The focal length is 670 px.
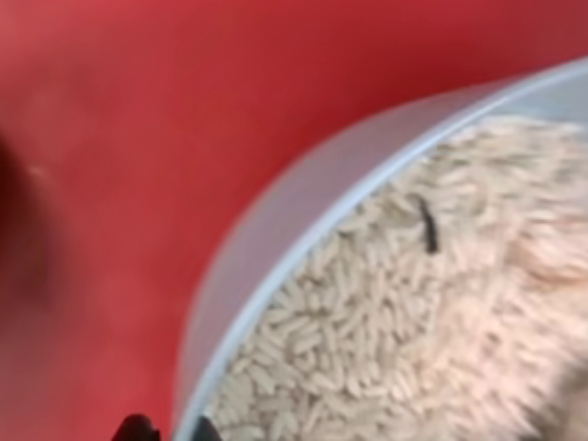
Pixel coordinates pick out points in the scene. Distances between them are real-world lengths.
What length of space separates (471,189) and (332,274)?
1.18 inches

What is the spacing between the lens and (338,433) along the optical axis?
0.445 feet

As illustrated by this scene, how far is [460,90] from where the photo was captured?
12.9 centimetres

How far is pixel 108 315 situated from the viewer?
139mm

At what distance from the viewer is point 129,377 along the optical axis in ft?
0.471

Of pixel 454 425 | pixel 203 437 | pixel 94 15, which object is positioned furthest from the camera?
pixel 454 425

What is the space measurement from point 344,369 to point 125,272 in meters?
0.048

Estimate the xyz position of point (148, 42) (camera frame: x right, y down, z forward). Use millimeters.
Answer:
(-28, -34, 124)

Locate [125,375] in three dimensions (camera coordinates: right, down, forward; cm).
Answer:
(-3.7, 3.4, 14.3)

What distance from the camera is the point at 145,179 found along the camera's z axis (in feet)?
0.432

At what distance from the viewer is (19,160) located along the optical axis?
128mm

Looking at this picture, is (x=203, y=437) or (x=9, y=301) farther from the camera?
(x=9, y=301)

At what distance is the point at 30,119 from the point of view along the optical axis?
0.413ft

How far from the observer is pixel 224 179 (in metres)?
0.133

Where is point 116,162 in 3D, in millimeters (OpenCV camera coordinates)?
(-35, -12, 130)

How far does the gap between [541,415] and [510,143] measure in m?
0.056

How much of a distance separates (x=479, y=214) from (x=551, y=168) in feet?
0.049

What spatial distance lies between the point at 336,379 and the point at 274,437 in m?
0.016

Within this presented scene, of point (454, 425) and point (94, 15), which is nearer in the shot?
point (94, 15)

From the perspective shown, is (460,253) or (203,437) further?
(460,253)

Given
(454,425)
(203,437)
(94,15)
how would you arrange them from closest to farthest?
1. (203,437)
2. (94,15)
3. (454,425)

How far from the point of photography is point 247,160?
133 mm

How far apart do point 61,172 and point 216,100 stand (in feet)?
0.113
